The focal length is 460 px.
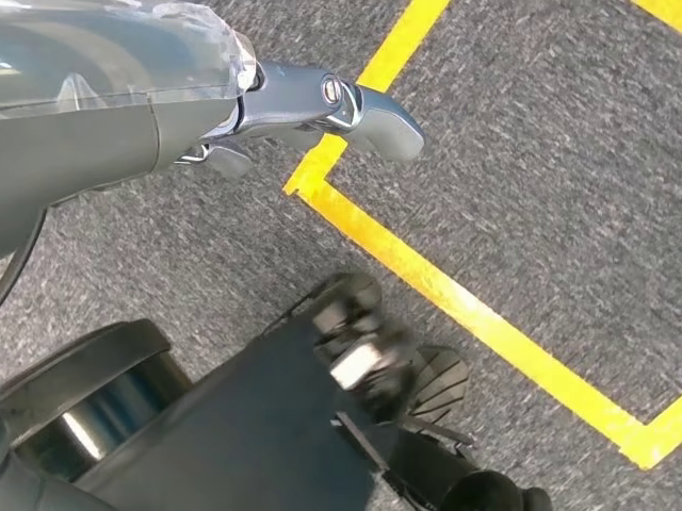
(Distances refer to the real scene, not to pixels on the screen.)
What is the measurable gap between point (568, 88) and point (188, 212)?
1.030 ft

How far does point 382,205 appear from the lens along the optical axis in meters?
0.368

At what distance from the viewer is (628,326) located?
0.337 m

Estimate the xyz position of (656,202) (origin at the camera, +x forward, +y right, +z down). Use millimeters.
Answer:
(328, 215, -36)

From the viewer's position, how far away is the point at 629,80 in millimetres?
329

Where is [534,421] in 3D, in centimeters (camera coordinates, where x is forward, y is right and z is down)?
(35.7, 14.5, 12.5)

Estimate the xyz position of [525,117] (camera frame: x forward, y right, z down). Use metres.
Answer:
(0.341, 0.133, -0.100)

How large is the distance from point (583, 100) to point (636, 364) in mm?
190

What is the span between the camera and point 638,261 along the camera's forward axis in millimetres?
331

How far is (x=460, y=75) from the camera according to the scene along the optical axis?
34.9 centimetres

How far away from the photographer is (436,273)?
0.361 metres

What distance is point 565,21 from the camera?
33.3cm

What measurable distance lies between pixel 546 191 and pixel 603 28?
11.7 centimetres

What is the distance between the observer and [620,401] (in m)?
0.345

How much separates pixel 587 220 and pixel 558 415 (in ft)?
0.477

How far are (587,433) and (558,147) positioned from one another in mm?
211

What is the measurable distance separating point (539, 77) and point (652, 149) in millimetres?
90

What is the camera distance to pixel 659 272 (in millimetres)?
330
